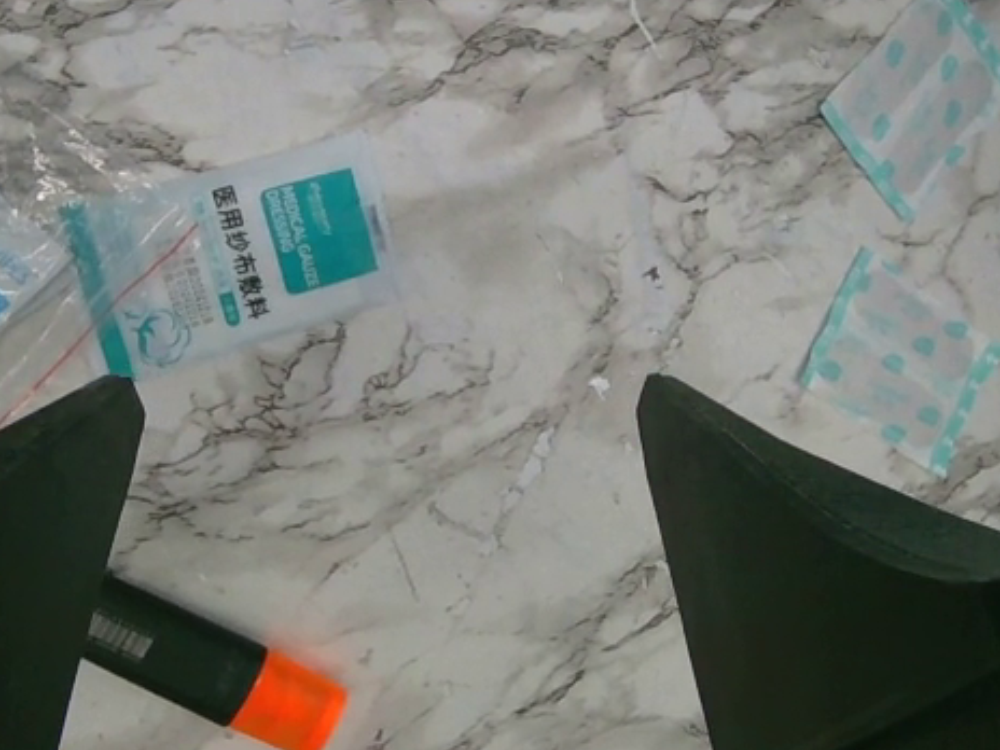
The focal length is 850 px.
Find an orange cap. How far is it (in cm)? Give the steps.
Position in the image: (294, 703)
Opposite edges: (273, 744), (309, 671)
Apparent size = sqrt((309 - 273)**2 + (744 - 671)**2) = 81 px
Physical size ~ 2.5 cm
Depth = focal length * physical size / apparent size = 850 * 2.5 / 81 = 26.2 cm
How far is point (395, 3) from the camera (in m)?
0.289
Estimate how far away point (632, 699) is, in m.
0.327
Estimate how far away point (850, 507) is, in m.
0.087
